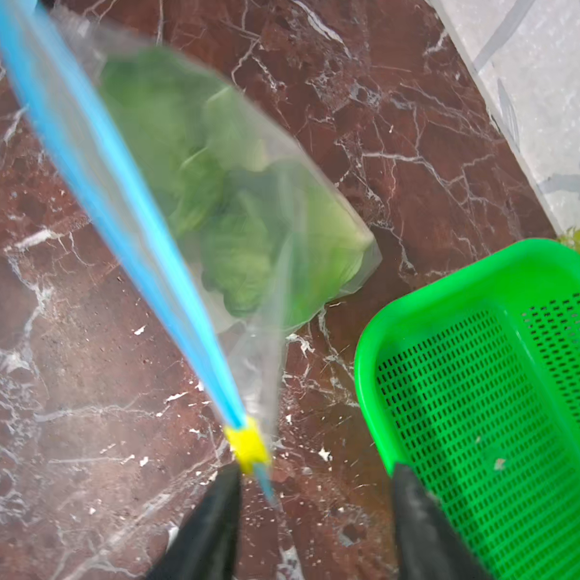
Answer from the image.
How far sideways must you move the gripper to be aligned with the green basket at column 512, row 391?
right by 22.8 cm
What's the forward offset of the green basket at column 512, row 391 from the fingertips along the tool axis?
22.9 cm
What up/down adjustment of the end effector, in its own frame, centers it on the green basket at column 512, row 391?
down by 17.6 cm
